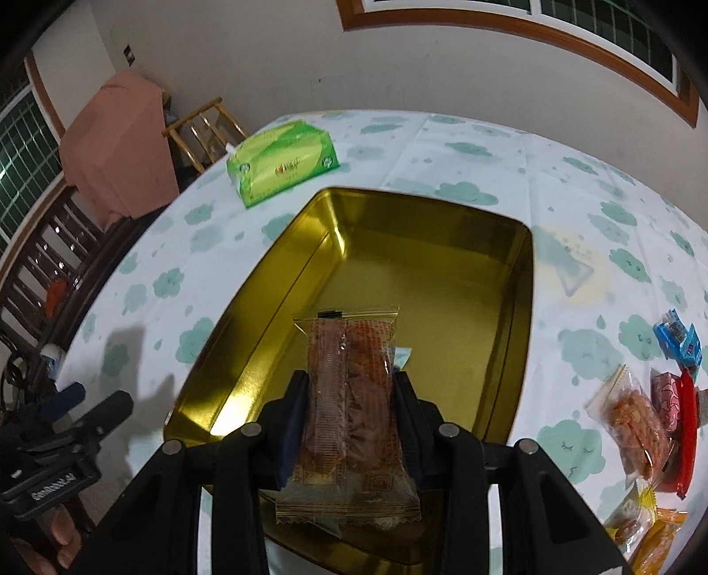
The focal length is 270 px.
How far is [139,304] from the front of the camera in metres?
0.270

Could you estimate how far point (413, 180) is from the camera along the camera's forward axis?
28.3 cm

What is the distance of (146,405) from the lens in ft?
0.634

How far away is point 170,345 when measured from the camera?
22.5 centimetres

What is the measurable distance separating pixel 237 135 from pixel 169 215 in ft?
4.452

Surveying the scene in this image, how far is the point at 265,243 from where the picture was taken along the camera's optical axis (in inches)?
10.62

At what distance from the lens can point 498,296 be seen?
0.187 meters

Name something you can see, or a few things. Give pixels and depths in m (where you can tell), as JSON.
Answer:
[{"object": "clear-wrapped orange pastry packet", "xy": [350, 398]}, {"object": "green tissue pack", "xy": [283, 164], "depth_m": 0.288}, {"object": "gold tin", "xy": [443, 248], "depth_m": 0.216}]

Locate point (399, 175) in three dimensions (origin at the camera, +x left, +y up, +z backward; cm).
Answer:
(-6.0, 15.4, -29.2)

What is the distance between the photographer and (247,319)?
7.15 inches

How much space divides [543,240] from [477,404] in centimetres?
17.2

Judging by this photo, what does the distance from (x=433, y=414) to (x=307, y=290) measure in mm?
159

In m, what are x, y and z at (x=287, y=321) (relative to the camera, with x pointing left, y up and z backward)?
(0.047, -0.012, -0.209)

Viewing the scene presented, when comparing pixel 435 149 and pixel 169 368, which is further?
pixel 435 149

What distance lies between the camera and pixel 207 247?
0.292 meters

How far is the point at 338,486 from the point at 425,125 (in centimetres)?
48.0

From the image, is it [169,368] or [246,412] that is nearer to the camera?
[246,412]

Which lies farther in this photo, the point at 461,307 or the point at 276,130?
the point at 276,130
